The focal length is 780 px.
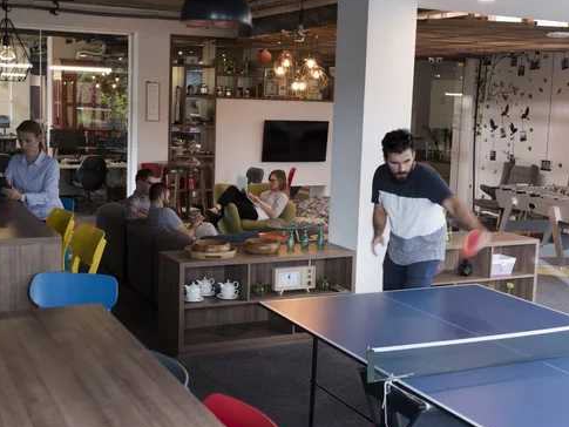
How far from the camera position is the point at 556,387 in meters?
3.01

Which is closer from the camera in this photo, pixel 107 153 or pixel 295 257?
pixel 295 257

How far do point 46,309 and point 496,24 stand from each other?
23.8 ft

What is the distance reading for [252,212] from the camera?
9383 millimetres

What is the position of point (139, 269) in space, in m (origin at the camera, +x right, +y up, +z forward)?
(-1.41, -0.54, 7.56)

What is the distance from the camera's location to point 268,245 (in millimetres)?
6237

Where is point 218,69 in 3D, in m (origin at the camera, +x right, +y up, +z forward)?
(-1.15, 2.52, 13.67)

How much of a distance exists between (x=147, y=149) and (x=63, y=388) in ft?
32.2

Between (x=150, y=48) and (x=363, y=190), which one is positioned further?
(x=150, y=48)

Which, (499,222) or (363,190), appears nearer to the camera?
(363,190)

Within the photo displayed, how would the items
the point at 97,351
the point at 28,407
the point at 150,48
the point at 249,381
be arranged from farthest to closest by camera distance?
the point at 150,48 → the point at 249,381 → the point at 97,351 → the point at 28,407

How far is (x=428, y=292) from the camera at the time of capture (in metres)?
4.55

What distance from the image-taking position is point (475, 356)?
3348 millimetres

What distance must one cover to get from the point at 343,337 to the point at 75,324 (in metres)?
1.20

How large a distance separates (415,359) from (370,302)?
1052mm

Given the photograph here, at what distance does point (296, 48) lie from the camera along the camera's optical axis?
572 inches

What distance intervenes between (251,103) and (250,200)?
437 centimetres

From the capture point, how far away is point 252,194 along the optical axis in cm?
1073

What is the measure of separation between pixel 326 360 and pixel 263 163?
317 inches

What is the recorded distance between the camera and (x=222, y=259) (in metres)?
6.03

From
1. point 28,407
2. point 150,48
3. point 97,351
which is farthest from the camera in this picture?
point 150,48

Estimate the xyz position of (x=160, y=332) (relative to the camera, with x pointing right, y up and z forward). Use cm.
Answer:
(-102, -97, 640)

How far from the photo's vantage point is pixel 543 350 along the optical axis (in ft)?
11.3
